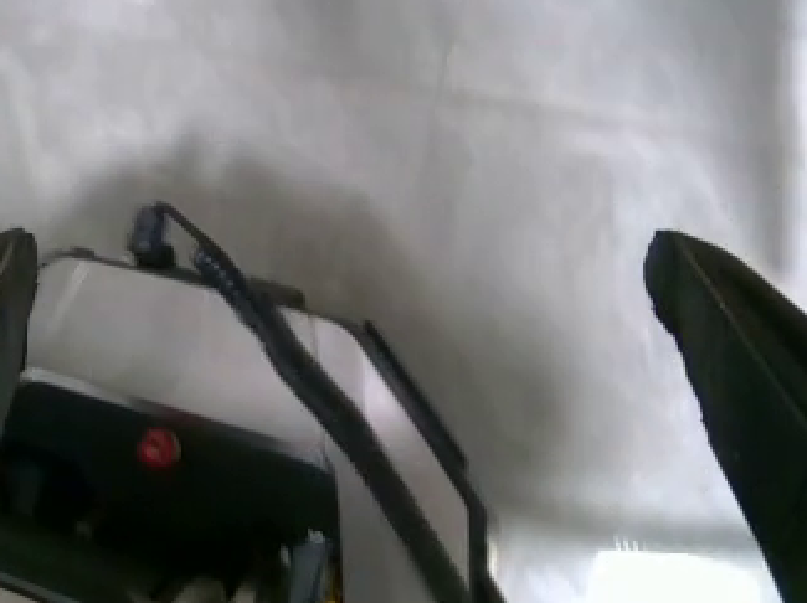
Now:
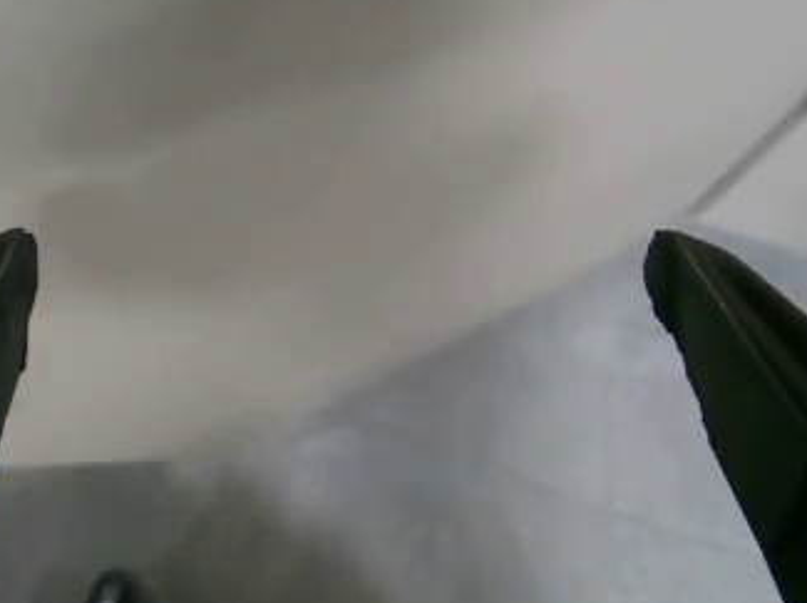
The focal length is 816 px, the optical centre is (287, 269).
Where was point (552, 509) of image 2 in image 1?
[718, 149]
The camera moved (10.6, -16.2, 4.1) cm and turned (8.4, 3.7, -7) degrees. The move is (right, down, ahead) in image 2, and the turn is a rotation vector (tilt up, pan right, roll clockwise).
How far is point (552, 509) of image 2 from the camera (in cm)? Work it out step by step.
Match in image 1: (718, 149)
Lens distortion: small
Corrected for the turn = (718, 149) rotated by (-8.4, -3.7, 7) degrees = (654, 319)
Shift in y = 319 − 509 = -190 px
Pixels from centre = 319 − 269 = 50 px
Depth = (focal length × move down − pixels from centre × move ahead) ÷ shift = (816 × (-16.2) − 50 × 4.1) ÷ (-190) = (-13219.2 − 205) ÷ (-190) = -13424.2 ÷ (-190) = 70.7 cm
